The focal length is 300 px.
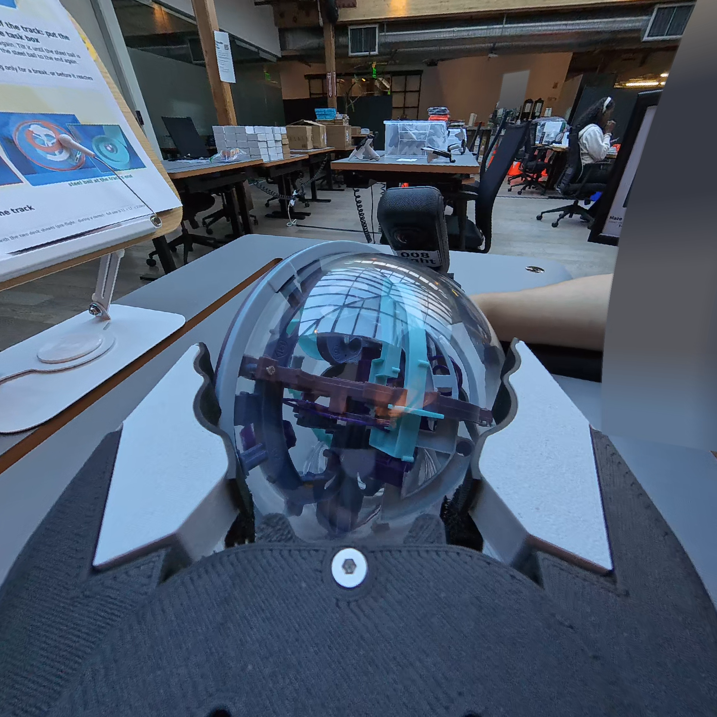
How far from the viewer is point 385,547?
5.3 cm

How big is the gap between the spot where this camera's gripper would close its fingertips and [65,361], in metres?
0.392

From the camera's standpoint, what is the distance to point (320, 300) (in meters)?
0.129

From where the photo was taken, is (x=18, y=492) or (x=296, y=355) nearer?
(x=296, y=355)

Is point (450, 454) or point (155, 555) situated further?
point (450, 454)

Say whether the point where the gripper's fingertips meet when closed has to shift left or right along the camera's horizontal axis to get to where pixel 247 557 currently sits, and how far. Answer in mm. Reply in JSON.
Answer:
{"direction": "left", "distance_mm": 18}

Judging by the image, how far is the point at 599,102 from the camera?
3.395m

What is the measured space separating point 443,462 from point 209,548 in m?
0.093

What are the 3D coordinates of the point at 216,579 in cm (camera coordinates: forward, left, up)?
(4.9, 2.3, -3.6)

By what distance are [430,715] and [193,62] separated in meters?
7.297

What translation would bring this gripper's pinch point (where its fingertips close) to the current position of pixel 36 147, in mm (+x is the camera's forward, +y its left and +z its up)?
(116, 287, 174)

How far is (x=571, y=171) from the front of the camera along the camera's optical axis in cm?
373.0

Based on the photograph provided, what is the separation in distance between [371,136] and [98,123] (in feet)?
5.103

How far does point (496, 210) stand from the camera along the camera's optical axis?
452.7 cm

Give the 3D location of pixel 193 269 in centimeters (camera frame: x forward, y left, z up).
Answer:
(59.9, 32.9, 17.7)

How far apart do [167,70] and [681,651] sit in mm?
6797

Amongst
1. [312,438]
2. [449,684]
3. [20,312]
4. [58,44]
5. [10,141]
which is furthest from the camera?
[20,312]

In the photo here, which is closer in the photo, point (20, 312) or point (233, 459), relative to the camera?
point (233, 459)

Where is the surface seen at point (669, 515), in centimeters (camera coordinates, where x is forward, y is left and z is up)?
(22.3, -23.0, -11.6)

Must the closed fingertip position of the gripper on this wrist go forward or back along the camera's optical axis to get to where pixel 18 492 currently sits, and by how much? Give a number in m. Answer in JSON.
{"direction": "forward", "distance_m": 0.080}

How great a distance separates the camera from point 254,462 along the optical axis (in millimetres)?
116

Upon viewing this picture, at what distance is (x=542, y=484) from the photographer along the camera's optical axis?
67 millimetres

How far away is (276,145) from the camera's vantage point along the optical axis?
301.6cm

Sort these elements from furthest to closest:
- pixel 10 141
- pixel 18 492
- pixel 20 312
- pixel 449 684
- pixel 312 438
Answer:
pixel 20 312 → pixel 10 141 → pixel 18 492 → pixel 312 438 → pixel 449 684

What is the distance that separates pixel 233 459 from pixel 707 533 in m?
0.326

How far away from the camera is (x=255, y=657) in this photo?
41 mm

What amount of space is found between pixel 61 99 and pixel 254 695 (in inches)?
18.60
